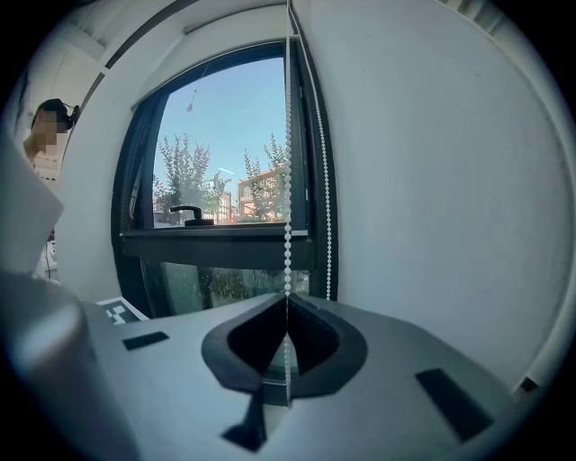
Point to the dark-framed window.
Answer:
(226,244)

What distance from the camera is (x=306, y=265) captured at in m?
0.274

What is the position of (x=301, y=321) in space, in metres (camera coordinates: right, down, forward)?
(0.009, 0.063, 0.082)

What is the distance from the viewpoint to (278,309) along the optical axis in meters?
0.088

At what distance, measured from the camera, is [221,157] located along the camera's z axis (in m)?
0.371

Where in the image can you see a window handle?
(198, 213)

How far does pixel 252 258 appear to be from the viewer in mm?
282

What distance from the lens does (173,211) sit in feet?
1.017

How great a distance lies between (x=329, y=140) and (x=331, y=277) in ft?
0.790

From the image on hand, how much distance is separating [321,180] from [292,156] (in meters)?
0.092

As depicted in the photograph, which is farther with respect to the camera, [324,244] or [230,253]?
[230,253]

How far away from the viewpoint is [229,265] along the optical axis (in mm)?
289

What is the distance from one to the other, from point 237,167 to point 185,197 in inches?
8.68

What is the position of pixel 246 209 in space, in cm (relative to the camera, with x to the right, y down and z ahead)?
(-12.0, -5.5, 37.7)

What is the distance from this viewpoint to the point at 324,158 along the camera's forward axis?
0.217 metres

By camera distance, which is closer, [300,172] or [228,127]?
[300,172]

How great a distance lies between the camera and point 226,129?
356 mm

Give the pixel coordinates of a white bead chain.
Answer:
(288, 181)

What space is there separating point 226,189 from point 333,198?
31.7cm
